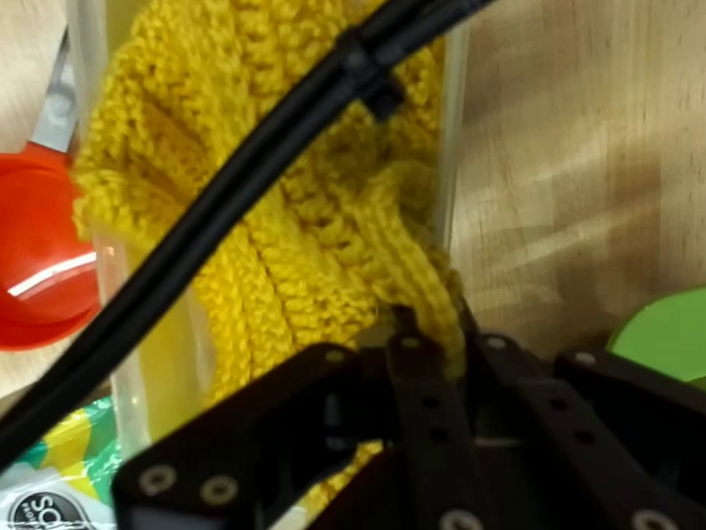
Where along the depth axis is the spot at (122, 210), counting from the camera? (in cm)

16.0 cm

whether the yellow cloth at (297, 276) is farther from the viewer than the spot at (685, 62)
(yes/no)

No

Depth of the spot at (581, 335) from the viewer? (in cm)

28.5 cm

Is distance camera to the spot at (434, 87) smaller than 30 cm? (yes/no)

Yes

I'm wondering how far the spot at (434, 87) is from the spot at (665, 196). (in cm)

15.6 cm

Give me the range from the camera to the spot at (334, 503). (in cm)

8.3 cm

